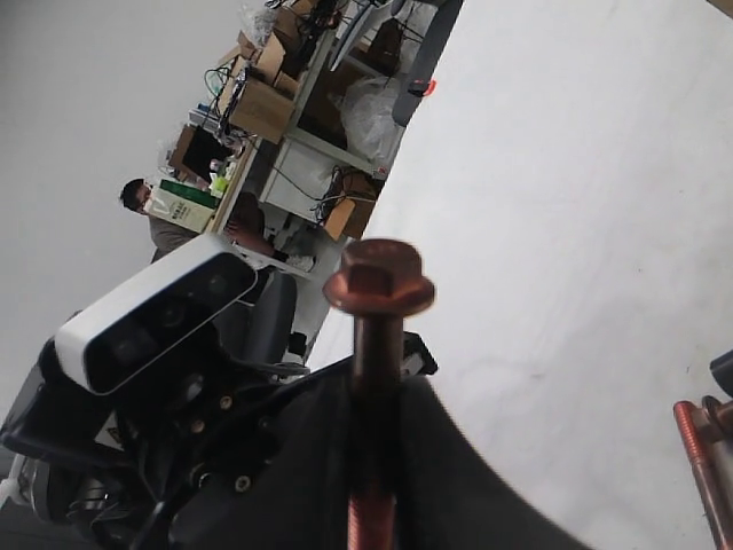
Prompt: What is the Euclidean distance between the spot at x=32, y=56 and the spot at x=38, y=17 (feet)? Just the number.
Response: 0.7

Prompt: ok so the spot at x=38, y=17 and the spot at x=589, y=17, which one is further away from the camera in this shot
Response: spot at x=38, y=17

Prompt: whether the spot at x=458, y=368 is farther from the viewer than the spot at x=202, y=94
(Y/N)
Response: N

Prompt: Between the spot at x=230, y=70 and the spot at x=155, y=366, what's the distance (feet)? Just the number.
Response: 8.3

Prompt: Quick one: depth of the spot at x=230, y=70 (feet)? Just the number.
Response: 8.3

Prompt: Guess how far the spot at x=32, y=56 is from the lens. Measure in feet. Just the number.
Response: 10.5

